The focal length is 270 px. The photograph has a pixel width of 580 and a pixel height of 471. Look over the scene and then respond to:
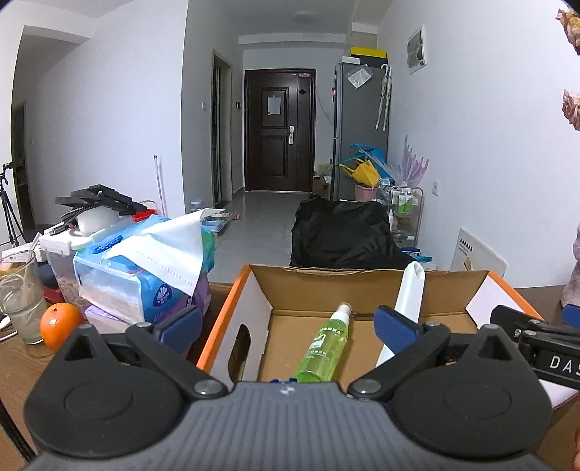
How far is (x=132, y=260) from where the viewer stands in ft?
0.668

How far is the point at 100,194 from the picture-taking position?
24.8 cm

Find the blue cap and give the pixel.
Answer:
(277, 381)

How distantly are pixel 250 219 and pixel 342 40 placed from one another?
3.175 metres

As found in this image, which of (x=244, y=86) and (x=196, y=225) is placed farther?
(x=244, y=86)

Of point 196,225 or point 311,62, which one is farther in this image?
point 311,62

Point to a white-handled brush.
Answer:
(410, 294)

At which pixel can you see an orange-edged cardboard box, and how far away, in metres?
(225, 312), 0.224 metres

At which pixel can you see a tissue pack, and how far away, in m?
(145, 268), 0.207 m

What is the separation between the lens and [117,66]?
192.2cm

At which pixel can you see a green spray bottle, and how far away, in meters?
(323, 348), 0.237 meters

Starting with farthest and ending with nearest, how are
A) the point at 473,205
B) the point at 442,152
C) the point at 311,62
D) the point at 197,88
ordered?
the point at 311,62 → the point at 197,88 → the point at 442,152 → the point at 473,205

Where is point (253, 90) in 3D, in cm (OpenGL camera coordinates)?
(-57.9, 250.5, -399.2)

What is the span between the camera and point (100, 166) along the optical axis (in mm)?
2312

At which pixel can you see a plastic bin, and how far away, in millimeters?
(62,246), 227 millimeters

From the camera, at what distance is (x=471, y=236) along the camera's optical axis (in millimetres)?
1079

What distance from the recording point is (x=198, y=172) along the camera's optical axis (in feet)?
9.018

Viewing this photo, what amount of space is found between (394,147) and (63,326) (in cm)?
264.5

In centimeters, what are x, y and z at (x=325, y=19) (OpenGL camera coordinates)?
(50.4, 303.7, -275.3)

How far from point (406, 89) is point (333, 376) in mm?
2374

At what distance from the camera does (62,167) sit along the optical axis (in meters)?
2.322

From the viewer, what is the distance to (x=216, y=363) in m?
0.180

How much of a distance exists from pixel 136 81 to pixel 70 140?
1.135 meters
